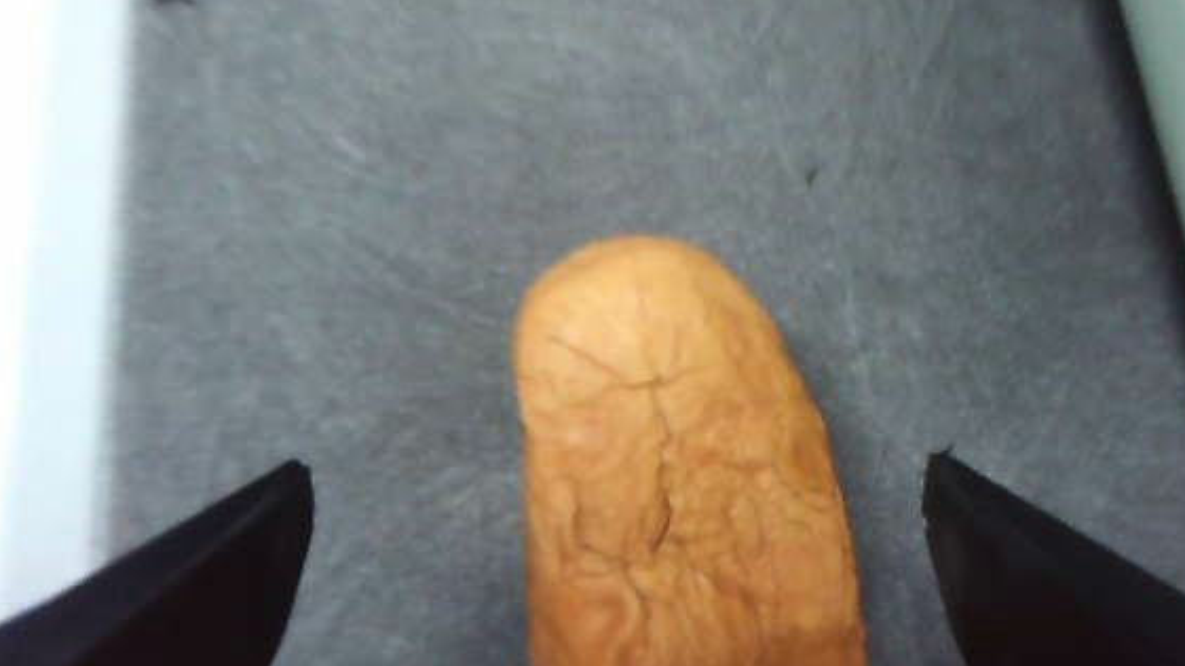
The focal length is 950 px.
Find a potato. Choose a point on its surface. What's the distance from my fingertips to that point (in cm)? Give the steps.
Where the fingertips would meet: pixel (626, 489), depth: about 12.3 cm
Potato: pixel (698, 633), depth: about 13.6 cm
Forward = object depth - fingertip depth = 13.6 - 12.3 = 1.3 cm
Right of the fingertips: about 1.0 cm
Down from the fingertips: about 2.3 cm
Straight-line distance = sqrt(forward^2 + right^2 + down^2) = sqrt(1.3^2 + 1.0^2 + 2.3^2) = 2.8 cm
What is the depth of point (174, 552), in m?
0.096
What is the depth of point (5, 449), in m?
0.173
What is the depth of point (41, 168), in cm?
19.1
